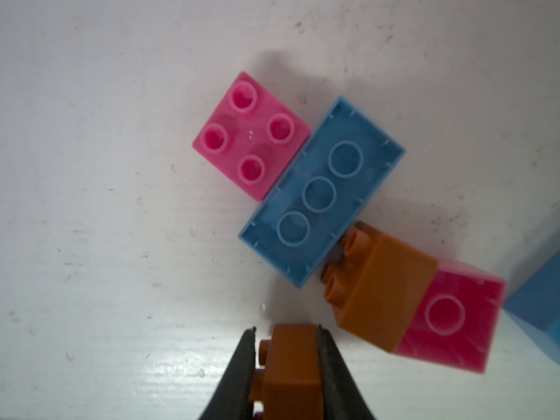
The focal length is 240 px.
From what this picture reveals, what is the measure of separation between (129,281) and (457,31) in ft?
0.57

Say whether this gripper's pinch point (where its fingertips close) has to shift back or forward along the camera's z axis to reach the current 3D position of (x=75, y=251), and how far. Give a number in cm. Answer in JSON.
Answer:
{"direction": "forward", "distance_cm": 1.9}

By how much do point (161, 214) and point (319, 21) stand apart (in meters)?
0.10

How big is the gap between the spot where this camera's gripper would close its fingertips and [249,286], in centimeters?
2.6

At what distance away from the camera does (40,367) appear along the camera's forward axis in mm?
120

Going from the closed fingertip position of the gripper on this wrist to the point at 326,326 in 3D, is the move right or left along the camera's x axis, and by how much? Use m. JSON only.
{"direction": "right", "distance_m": 0.019}

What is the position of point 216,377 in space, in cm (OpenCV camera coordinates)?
(-3.0, 7.3, 11.3)

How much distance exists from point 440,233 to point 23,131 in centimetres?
19.2

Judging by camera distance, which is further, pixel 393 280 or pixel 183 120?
pixel 183 120

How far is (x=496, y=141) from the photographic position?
95mm

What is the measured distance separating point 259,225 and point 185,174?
4.2 cm

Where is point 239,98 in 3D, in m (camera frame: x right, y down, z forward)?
(-0.014, -0.037, 0.084)

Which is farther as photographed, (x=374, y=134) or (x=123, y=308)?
(x=123, y=308)

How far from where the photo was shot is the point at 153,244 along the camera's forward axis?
11.1 centimetres

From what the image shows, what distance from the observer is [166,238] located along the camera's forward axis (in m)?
0.11

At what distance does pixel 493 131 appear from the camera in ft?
0.31

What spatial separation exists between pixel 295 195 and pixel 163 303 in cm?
7.9

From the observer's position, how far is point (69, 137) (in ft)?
0.36

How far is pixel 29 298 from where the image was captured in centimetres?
11.8

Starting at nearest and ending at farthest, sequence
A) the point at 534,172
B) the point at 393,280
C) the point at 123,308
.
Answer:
the point at 393,280, the point at 534,172, the point at 123,308

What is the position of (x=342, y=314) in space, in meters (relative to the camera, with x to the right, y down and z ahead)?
(0.020, 0.031, 0.075)

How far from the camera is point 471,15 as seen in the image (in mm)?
92

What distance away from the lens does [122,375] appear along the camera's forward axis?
11.7 cm

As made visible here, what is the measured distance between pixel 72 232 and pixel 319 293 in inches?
4.62

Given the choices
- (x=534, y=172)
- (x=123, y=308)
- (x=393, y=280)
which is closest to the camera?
(x=393, y=280)

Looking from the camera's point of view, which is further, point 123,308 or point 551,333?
point 123,308

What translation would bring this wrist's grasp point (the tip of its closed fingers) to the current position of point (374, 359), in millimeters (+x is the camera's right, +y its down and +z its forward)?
(41, 14, 11)
